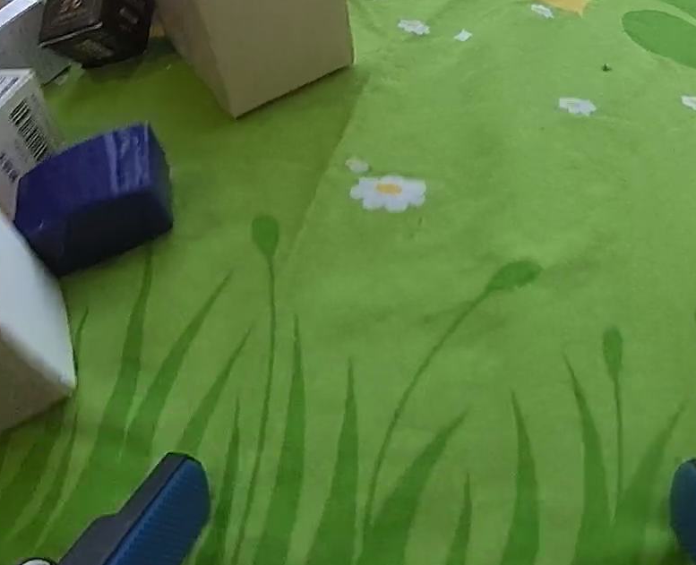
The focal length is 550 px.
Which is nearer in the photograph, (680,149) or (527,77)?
(680,149)

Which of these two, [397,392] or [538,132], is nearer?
[397,392]

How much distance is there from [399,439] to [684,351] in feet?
0.229

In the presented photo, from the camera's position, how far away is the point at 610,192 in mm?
142

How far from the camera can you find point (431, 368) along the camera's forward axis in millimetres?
121

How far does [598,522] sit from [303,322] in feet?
0.267

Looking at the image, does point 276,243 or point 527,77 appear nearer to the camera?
point 276,243

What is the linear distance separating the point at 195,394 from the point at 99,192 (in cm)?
6.1

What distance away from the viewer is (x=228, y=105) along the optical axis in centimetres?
17.9

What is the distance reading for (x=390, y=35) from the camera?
0.205m

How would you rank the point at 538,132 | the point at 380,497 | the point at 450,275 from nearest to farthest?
the point at 380,497 < the point at 450,275 < the point at 538,132

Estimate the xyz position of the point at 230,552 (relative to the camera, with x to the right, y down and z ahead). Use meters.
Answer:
(-0.026, 0.056, 0.105)

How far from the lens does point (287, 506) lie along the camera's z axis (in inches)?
4.30

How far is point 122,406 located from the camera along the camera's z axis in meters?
0.131

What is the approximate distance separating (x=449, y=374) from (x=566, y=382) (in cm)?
2.6

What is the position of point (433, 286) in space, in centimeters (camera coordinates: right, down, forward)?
(2.1, 0.1, 13.4)

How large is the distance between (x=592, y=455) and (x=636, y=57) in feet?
0.513

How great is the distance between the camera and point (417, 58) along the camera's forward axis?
192 millimetres

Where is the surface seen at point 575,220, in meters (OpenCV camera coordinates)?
(0.060, -0.017, 0.138)

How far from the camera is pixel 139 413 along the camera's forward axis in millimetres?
128

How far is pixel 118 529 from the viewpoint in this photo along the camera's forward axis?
83 mm

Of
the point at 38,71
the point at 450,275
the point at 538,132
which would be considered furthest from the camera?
the point at 38,71

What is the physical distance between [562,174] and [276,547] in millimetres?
123
